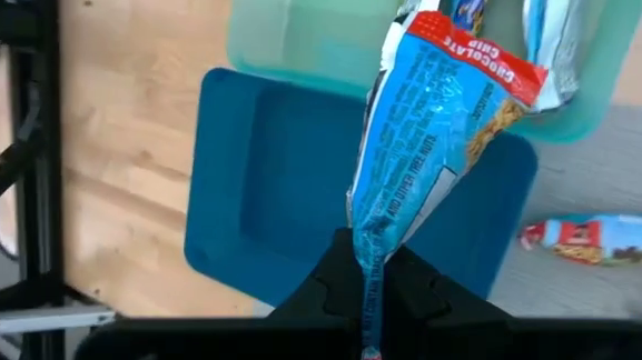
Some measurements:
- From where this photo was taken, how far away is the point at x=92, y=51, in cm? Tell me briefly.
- Relative to the camera, the point at x=92, y=51 sits at a depth of 45.4 centimeters.
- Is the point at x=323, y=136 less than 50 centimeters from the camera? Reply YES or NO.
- YES
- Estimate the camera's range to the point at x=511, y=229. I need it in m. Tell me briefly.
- In camera coordinates, the point at x=511, y=229 has a depth of 0.230 meters.
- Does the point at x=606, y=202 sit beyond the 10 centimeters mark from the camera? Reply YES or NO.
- YES
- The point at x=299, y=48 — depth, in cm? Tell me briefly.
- The point at x=299, y=48 appears at a camera distance of 33.2 centimeters.
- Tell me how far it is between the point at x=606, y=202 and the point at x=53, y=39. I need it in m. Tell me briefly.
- Measured point to point, the point at x=606, y=202 and the point at x=53, y=39 are 0.635 meters apart.
